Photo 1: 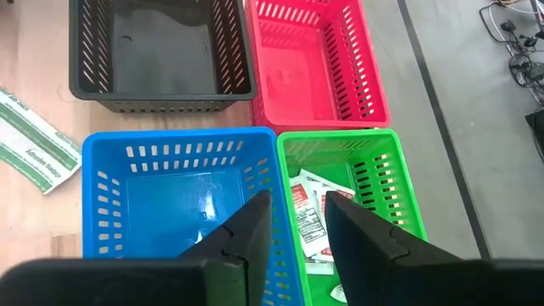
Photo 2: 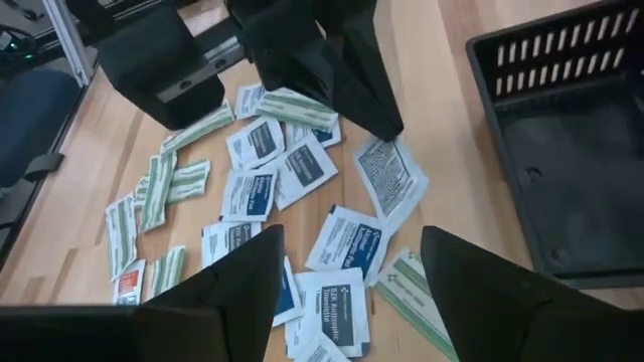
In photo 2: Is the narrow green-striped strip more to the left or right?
Right.
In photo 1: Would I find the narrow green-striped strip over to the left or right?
Left.
